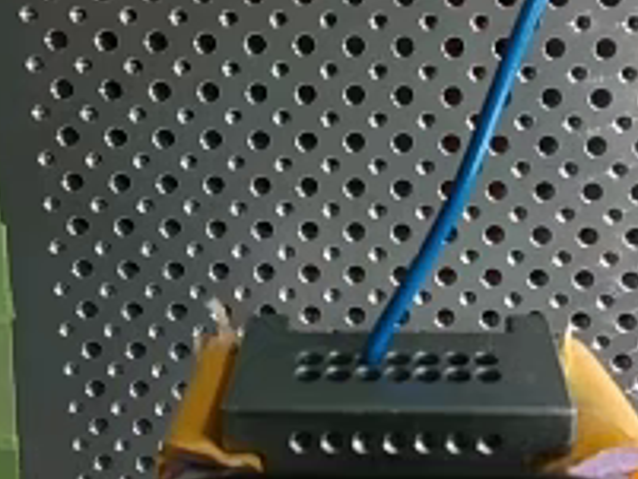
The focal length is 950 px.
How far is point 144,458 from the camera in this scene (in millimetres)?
469

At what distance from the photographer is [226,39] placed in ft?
1.27

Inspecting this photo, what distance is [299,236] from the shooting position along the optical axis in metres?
0.41

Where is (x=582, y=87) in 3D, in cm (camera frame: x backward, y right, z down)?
(-38.0, 10.6, -6.2)

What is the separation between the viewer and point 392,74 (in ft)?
1.26

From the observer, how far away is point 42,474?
0.47 m

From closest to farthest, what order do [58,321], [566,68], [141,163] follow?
[566,68]
[141,163]
[58,321]

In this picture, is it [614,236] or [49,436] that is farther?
[49,436]

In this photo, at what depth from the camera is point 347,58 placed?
1.263 feet

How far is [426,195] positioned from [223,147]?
8.8 centimetres

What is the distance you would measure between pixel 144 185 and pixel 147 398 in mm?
104

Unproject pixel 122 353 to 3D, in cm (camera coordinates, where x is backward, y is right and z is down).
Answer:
(-44.4, -8.9, 5.2)

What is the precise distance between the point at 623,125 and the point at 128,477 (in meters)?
0.28

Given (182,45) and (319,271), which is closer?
(182,45)

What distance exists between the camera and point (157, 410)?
1.495ft

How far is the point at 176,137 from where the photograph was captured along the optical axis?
1.327 feet

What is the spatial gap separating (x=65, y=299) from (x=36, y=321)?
1.8 centimetres
